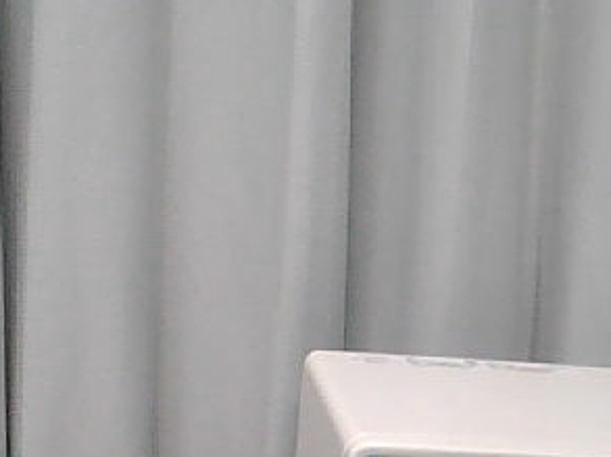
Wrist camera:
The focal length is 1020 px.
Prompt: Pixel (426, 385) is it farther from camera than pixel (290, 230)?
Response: no

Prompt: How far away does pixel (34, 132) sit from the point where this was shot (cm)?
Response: approx. 72 cm

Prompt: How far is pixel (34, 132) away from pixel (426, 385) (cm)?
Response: approx. 33 cm

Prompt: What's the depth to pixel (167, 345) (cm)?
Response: approx. 77 cm

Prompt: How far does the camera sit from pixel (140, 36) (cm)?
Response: approx. 73 cm

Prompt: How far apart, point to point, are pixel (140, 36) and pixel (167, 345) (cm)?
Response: approx. 23 cm

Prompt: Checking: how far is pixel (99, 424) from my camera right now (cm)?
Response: approx. 75 cm

